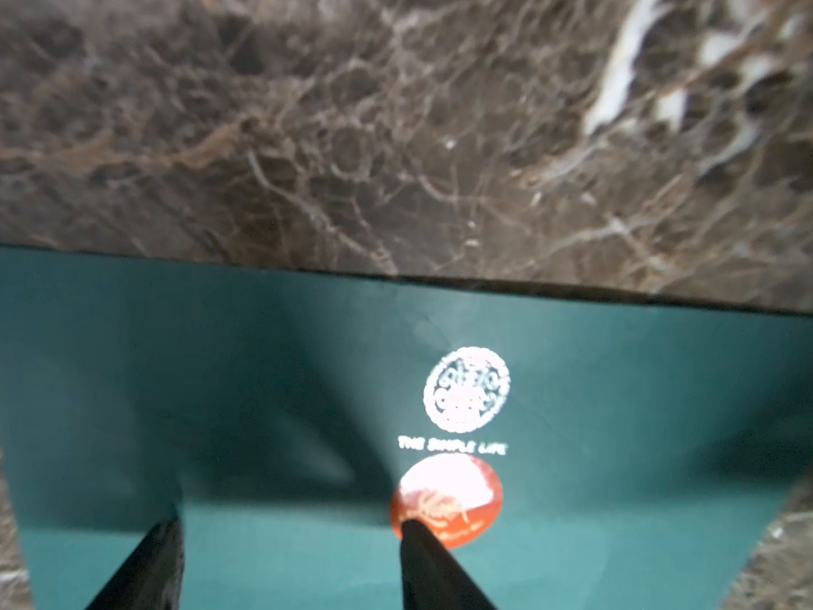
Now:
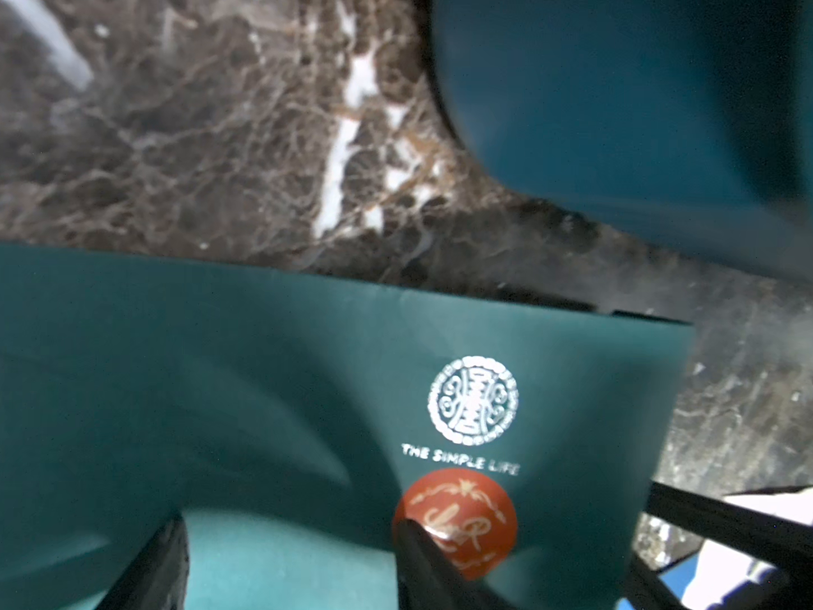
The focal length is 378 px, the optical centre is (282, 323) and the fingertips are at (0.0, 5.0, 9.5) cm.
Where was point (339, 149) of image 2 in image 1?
[642, 10]
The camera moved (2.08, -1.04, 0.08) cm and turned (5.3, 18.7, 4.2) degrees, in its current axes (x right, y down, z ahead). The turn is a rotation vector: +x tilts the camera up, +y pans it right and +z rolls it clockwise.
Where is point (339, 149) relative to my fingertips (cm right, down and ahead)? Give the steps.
In image 1: (642, 10)
Lens distortion: small
With the camera's turn undone = (642, 10) rotated by (-5.3, -18.7, -4.2) degrees = (429, 101)
Disparity in x = 429 − 339 = 90 px
Pixels from centre = 429 − 282 = 147 px
Depth = (focal length × move right − pixels from centre × move ahead) ÷ disparity = (378 × 2.08 − 147 × 0.08) ÷ 90 = (786.24 − 11.76) ÷ 90 = 774.48 ÷ 90 = 8.6 cm
Right of the camera ≈ 1.3 cm
Down from the camera ≈ -3.7 cm
Offset = (right, down, depth) − fingertips = (1.3, -3.7, 8.6) − (0.0, 5.0, 9.5) = (1.3, -8.7, -0.9) cm
Would closing now pinch that exact spot? no
